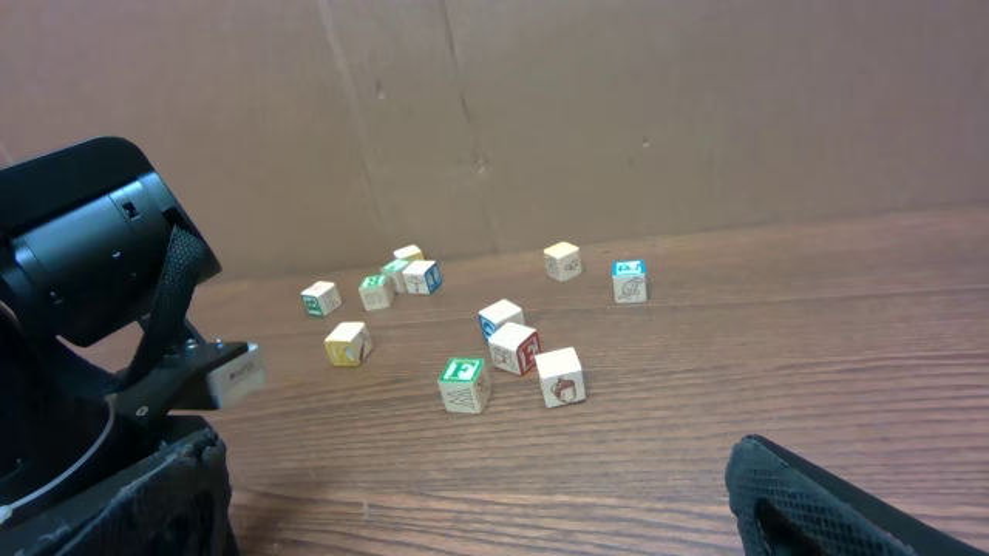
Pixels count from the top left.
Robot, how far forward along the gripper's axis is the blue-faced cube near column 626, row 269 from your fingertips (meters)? Approximately 0.368 m.
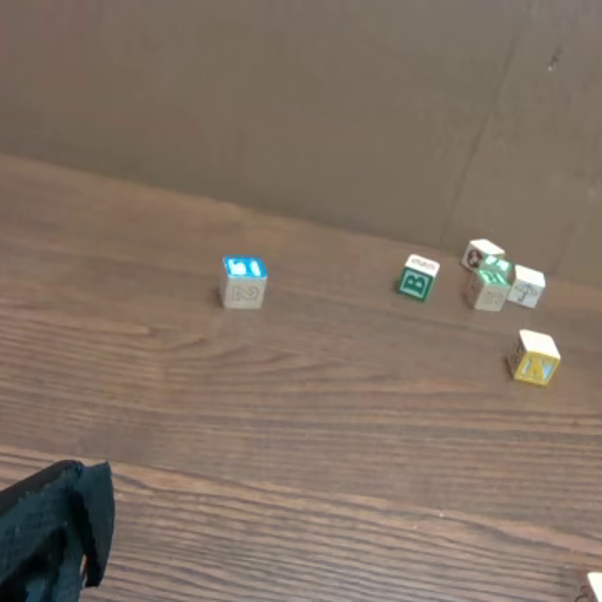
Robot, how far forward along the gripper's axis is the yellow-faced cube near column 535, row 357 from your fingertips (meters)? Approximately 0.302 m.
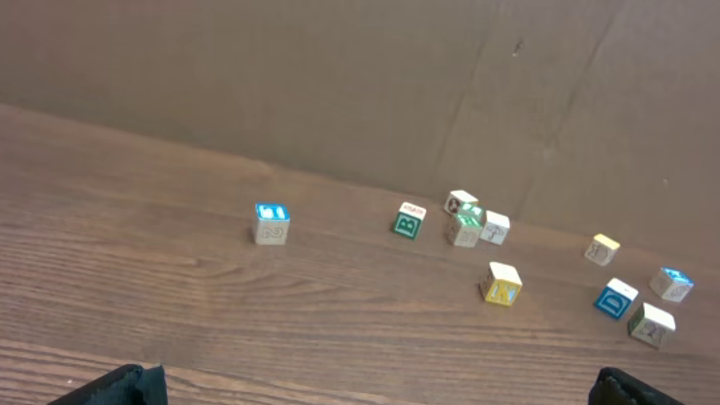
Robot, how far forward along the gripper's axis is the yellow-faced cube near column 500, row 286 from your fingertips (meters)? Approximately 0.300 m.
